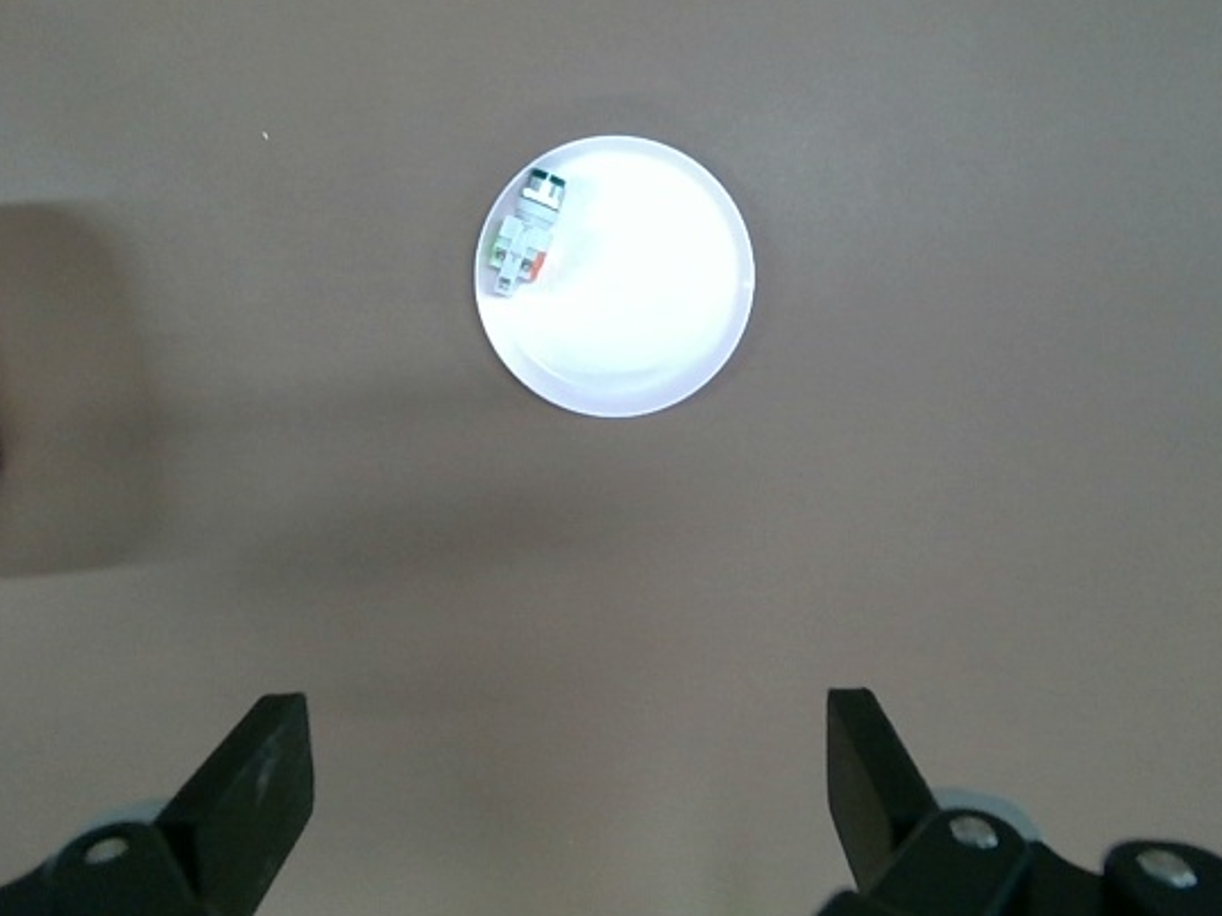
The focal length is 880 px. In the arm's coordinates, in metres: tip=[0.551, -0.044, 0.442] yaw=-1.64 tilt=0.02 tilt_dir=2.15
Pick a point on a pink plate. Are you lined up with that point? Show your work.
Pink plate: pixel (654, 309)
Going straight down, the gripper lands at: (617, 392)
Gap right in the picture: about 0.025 m
Gap up in the picture: about 0.056 m
Picture right, in the arm's axes = (cos(yaw), sin(yaw)) = (cos(-1.64), sin(-1.64)) = (-0.069, -0.998)
Picture up, in the arm's axes = (-sin(yaw), cos(yaw)) = (0.998, -0.069)
Move = gap right * picture right + gap up * picture up = 0.025 * (-0.069, -0.998) + 0.056 * (0.998, -0.069) = (0.054, -0.029) m
New position = tip + move = (0.551, -0.044) + (0.054, -0.029) = (0.605, -0.073) m
Length of the move = sqrt(0.054^2 + (-0.029)^2) = 0.061 m
Lined up (within 0.02 m)? 0.061 >= 0.02, so no
